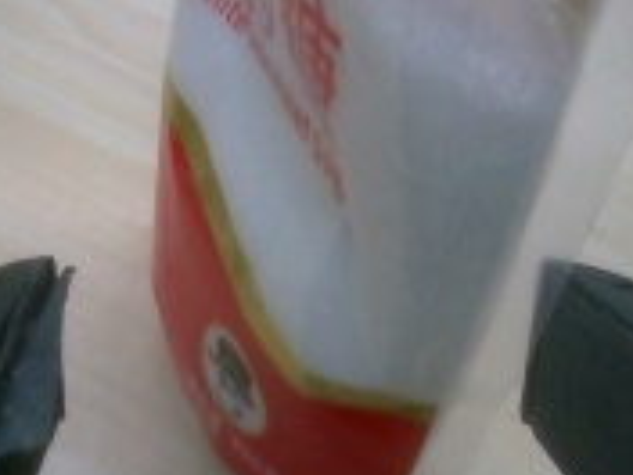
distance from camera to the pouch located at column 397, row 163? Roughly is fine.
About 10 centimetres.
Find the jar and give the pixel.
No jar in view.
